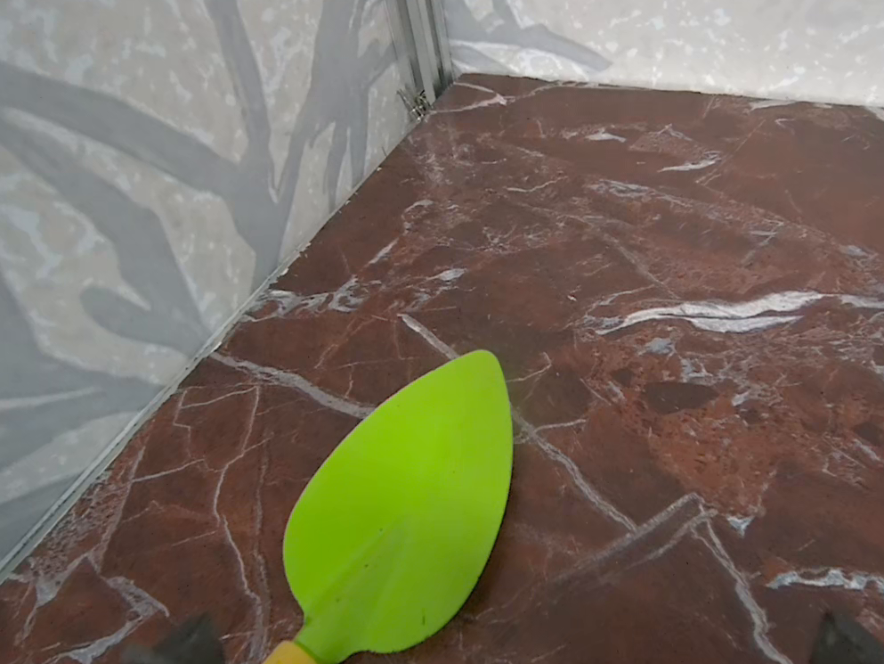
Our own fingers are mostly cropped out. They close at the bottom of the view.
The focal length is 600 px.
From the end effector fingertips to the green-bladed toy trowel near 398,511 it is 0.119 meters.
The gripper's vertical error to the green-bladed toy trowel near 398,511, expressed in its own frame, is 0.063 meters down.
